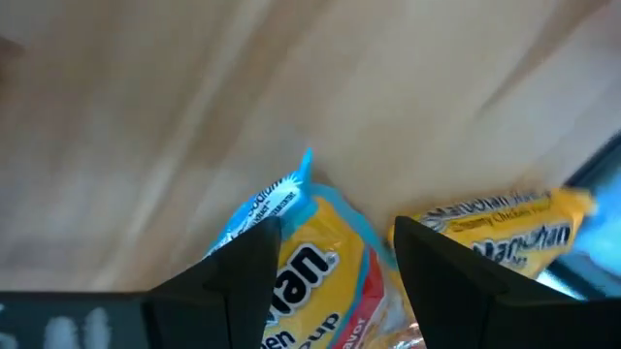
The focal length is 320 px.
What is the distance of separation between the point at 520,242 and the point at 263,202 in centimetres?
14.5

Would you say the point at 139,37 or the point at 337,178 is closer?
the point at 139,37

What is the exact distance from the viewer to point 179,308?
0.039 m

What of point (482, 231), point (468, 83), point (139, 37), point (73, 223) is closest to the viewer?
point (139, 37)

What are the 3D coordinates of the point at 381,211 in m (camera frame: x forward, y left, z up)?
(0.156, -0.034, -0.017)

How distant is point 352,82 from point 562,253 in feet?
0.587

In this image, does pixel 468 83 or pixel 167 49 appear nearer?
pixel 167 49

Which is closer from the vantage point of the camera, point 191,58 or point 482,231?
point 191,58

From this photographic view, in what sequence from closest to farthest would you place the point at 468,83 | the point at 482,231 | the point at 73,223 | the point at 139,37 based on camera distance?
the point at 139,37 < the point at 73,223 < the point at 468,83 < the point at 482,231

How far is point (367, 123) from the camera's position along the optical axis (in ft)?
0.399

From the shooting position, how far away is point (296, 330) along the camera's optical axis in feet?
0.366

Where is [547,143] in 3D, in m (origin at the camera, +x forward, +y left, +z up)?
(0.179, -0.136, 0.019)

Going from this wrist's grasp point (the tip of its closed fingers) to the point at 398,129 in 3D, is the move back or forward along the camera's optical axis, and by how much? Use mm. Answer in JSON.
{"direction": "forward", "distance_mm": 20}

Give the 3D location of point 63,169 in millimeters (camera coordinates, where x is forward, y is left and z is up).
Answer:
(89, 71, 2)

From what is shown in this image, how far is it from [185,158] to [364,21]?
72 millimetres

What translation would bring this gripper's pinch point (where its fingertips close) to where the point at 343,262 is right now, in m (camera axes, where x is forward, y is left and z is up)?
(0.000, -0.001, -0.011)

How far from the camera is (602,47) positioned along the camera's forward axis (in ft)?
0.487

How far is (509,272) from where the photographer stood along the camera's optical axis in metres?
0.068

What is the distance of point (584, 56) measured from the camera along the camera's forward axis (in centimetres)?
14.7

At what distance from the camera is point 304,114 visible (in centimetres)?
10.9

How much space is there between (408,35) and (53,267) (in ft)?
0.474

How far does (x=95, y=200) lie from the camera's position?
0.098 meters

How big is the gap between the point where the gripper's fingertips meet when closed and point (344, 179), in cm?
3.1

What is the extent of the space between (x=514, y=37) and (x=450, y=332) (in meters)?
0.117

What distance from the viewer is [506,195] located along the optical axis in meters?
0.186

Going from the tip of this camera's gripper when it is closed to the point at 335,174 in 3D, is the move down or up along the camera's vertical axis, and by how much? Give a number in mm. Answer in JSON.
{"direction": "up", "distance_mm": 20}
